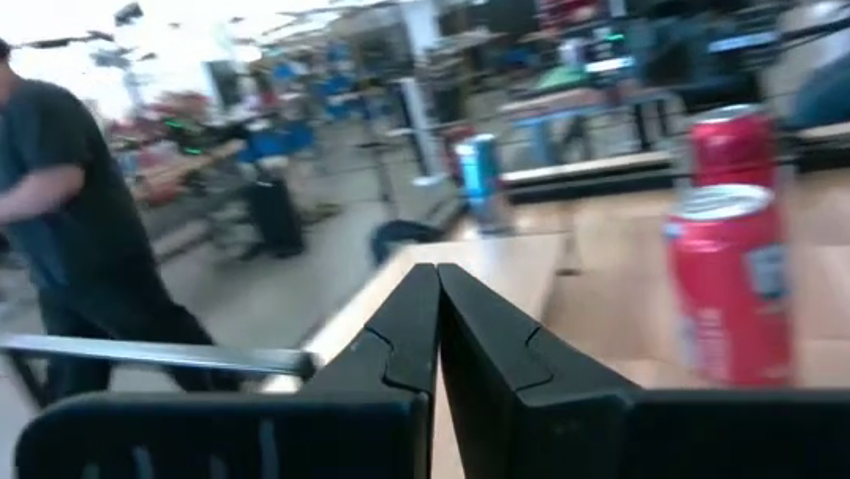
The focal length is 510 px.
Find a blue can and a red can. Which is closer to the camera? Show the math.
Blue can: pixel (477, 149), depth ~ 64.1 cm
Red can: pixel (724, 226), depth ~ 29.2 cm
Comparison: 29.2 < 64.1
Answer: red can
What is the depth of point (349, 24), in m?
4.546
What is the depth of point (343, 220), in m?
4.295
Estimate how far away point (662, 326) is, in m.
0.409
